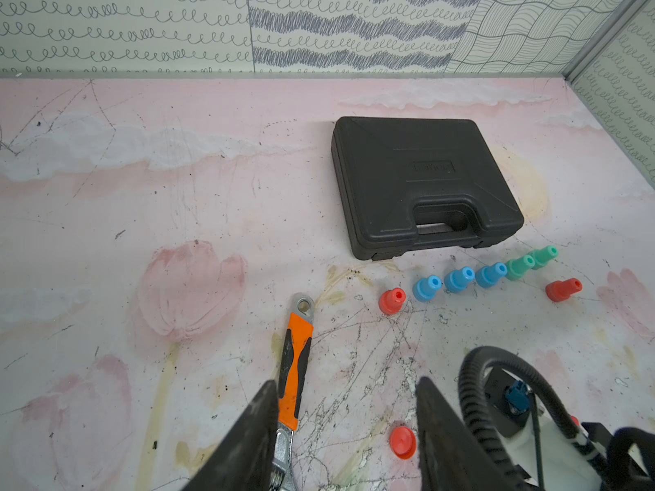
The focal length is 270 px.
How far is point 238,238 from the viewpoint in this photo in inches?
13.87

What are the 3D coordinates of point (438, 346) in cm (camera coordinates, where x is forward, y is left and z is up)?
(32.8, -13.6, -11.4)

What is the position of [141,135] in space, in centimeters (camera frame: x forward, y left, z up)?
(39.6, 25.3, 14.2)

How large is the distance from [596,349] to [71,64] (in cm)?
84.8

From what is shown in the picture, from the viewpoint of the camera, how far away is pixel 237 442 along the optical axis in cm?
7.0

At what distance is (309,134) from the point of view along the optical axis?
1.447 ft

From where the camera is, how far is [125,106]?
41.3 centimetres

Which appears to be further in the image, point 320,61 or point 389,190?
point 320,61

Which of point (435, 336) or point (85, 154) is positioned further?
point (85, 154)

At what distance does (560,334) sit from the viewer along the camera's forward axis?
0.353 m

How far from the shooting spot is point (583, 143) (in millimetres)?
541

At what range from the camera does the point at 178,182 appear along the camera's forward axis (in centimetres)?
37.4

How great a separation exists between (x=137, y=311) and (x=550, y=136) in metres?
0.752

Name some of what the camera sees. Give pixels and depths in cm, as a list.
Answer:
- case (424,183): 34.5 cm
- counter (173,192): 36.7 cm
- wrench (297,364): 28.8 cm

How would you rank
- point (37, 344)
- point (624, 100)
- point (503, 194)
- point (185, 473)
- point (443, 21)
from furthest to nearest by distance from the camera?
1. point (624, 100)
2. point (443, 21)
3. point (503, 194)
4. point (37, 344)
5. point (185, 473)

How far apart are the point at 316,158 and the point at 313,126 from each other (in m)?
0.065

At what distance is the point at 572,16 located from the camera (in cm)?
55.4

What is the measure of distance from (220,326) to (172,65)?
16.42 inches
